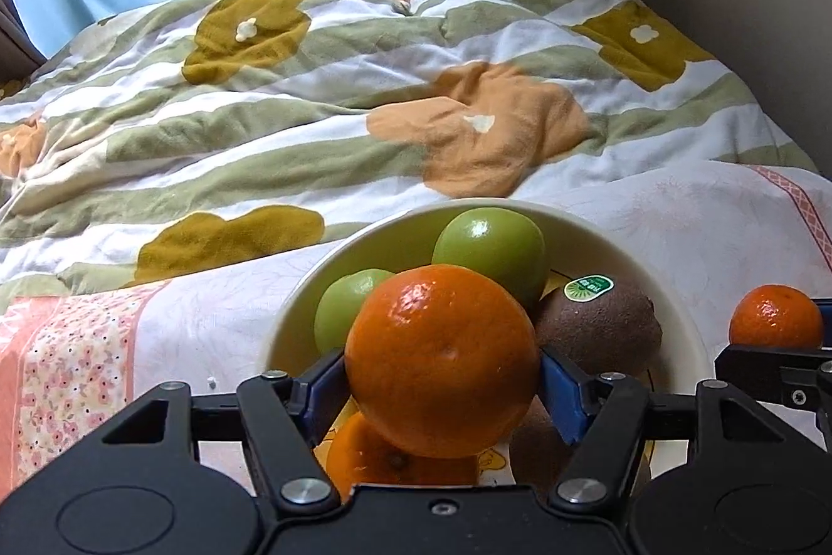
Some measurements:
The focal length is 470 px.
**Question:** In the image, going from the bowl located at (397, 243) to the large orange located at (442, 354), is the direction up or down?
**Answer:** Down.

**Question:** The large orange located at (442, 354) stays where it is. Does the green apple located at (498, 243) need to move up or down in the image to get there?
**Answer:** Down.

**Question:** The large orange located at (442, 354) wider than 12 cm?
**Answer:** No.

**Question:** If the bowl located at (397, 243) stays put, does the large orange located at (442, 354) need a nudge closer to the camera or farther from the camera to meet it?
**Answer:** Farther.

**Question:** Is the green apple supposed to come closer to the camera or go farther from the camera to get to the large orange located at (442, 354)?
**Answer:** Closer.

